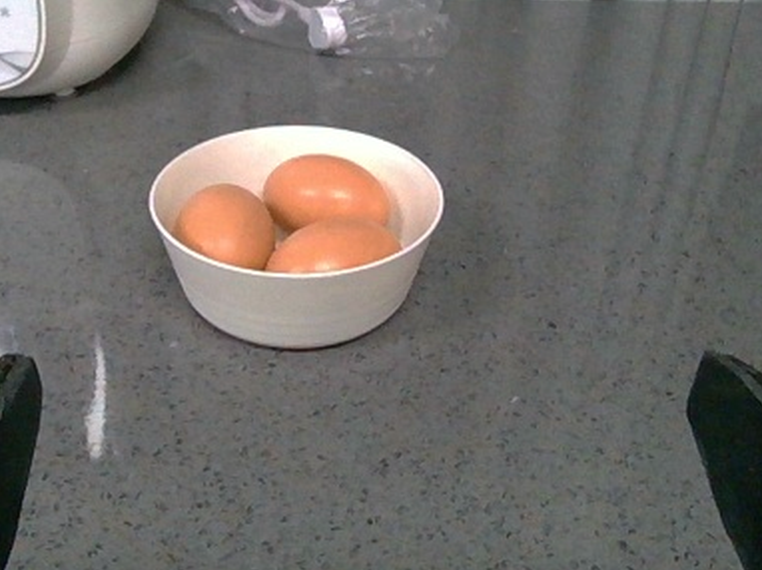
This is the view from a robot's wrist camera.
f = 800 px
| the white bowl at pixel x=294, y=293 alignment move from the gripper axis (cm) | 0.5 left; 9.7 down |
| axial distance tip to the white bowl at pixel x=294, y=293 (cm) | 14.7 |
